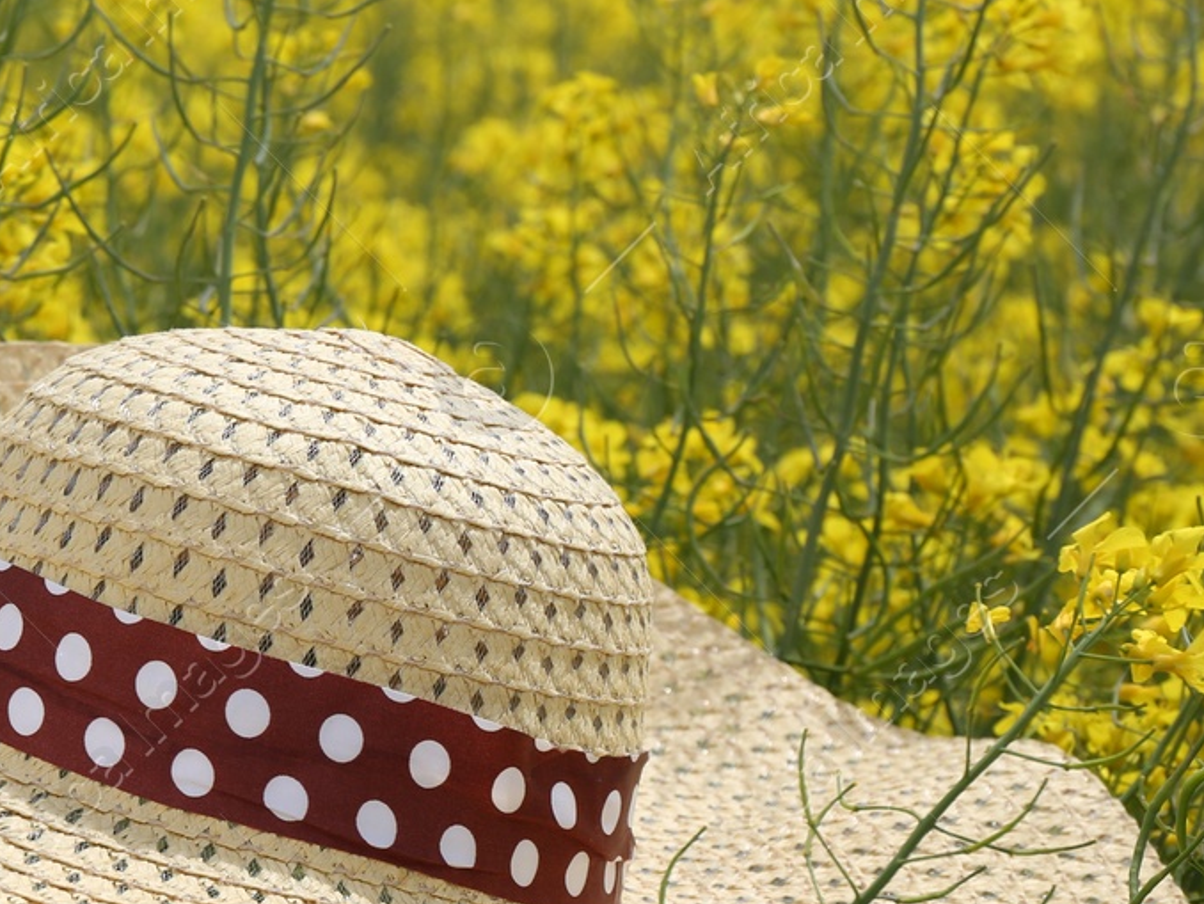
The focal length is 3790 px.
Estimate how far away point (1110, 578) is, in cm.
82.7
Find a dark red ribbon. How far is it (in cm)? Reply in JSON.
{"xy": [253, 737], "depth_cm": 87.2}
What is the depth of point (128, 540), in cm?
88.3
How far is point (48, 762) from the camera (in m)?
0.88
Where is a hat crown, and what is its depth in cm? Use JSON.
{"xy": [331, 521], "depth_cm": 87.8}
